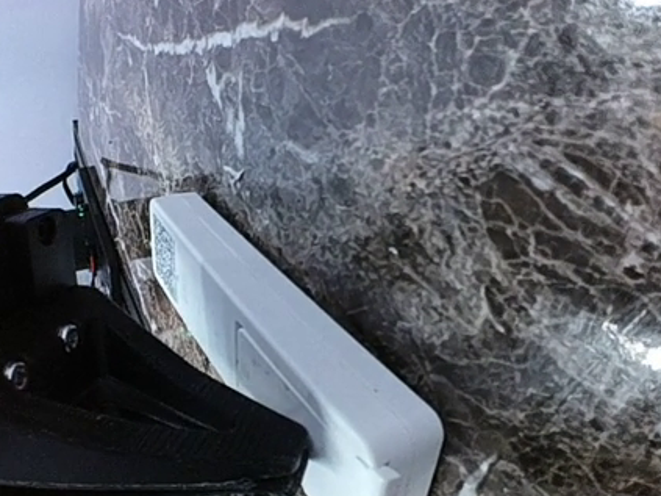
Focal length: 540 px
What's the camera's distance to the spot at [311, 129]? 5.2 in
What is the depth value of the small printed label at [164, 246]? 7.5 in
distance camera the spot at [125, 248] 15.5 in
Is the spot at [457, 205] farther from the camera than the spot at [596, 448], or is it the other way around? The spot at [457, 205]
